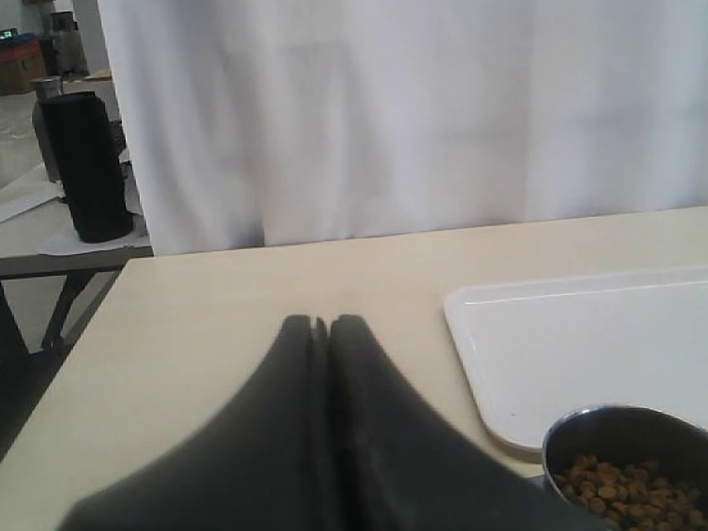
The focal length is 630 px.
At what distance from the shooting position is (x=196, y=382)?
0.538 metres

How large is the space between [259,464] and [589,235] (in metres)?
0.709

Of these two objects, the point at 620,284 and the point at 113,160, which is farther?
the point at 113,160

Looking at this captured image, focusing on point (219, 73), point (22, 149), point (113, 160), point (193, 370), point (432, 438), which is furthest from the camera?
point (22, 149)

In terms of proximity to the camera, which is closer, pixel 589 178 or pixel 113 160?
pixel 589 178

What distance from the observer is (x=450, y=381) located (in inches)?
20.05

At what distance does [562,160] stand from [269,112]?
0.335 meters

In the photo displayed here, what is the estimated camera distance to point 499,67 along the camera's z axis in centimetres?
66.6

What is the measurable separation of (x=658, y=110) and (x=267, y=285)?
0.466 metres

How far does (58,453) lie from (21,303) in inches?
32.67

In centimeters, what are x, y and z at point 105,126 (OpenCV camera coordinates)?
(-33.2, -18.6, 82.7)

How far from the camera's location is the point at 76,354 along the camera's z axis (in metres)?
0.593

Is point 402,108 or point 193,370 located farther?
point 402,108

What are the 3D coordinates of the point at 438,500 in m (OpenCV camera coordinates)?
(0.008, 0.022, 0.062)

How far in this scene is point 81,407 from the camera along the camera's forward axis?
52.3 centimetres

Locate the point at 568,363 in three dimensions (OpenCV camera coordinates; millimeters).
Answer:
(169, 76, 514)

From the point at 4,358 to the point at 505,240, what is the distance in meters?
0.789

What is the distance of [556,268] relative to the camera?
65.8cm

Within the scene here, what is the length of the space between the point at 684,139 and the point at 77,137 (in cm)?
73.0

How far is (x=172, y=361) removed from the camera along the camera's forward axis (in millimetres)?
571

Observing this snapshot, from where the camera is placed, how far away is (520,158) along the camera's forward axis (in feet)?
2.362

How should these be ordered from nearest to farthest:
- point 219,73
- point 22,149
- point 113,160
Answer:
point 219,73 → point 113,160 → point 22,149

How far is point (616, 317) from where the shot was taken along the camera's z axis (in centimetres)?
56.6
